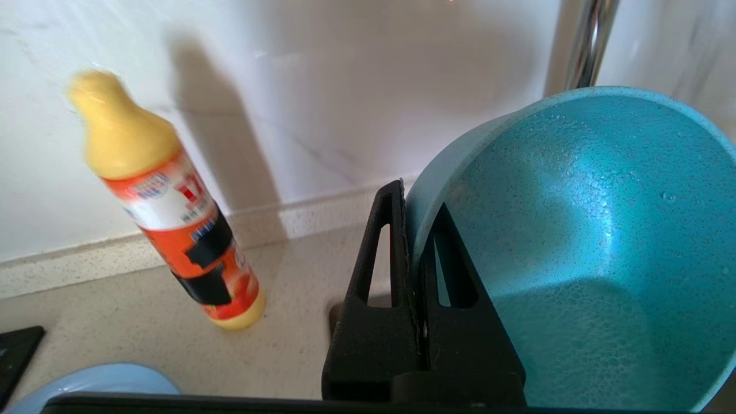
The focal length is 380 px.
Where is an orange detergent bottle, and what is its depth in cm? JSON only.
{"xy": [172, 212], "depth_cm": 25.8}
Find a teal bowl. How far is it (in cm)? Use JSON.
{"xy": [581, 246], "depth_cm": 17.5}
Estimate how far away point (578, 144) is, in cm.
15.2
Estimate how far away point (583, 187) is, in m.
0.16
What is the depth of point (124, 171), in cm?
23.3
